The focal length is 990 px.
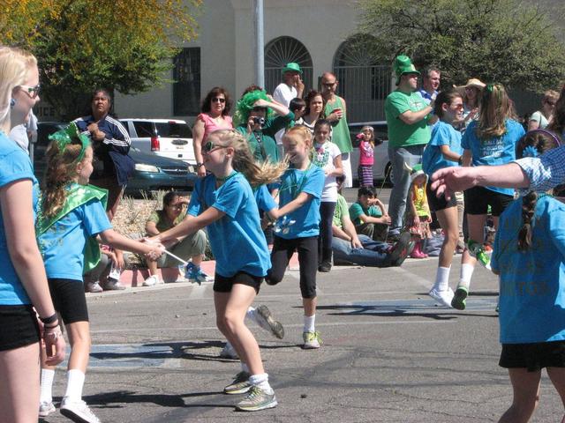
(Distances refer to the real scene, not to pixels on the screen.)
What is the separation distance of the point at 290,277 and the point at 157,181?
10522mm

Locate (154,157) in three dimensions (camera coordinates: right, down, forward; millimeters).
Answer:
(-2886, -1220, 22203)

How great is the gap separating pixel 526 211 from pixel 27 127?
22.8 ft

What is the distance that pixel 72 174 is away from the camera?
18.4 ft

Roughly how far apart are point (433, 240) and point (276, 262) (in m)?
5.91

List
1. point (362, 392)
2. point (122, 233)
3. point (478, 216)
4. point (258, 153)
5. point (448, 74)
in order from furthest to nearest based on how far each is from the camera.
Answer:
point (448, 74) → point (122, 233) → point (258, 153) → point (478, 216) → point (362, 392)

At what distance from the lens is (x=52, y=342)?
12.6 ft

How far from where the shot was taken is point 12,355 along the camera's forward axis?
360 centimetres

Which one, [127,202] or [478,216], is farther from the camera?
[127,202]

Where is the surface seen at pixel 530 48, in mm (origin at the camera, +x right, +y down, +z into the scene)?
(7866, -5202, 31391)

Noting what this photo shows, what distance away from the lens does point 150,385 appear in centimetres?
643

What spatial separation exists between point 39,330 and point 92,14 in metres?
18.8

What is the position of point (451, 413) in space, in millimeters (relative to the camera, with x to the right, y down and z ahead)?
(960, 1151, 5613)

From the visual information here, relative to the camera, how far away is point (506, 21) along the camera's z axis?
3152 centimetres

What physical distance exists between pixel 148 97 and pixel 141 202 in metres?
24.2

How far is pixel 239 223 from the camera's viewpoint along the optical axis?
607cm

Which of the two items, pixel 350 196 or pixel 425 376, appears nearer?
pixel 425 376

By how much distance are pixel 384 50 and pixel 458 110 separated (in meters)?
24.7

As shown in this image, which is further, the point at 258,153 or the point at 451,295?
the point at 258,153

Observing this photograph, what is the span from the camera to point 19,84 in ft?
12.1

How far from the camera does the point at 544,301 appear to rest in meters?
4.10

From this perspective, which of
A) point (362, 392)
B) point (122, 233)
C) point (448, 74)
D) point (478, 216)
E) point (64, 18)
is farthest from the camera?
point (448, 74)

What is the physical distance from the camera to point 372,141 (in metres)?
22.8
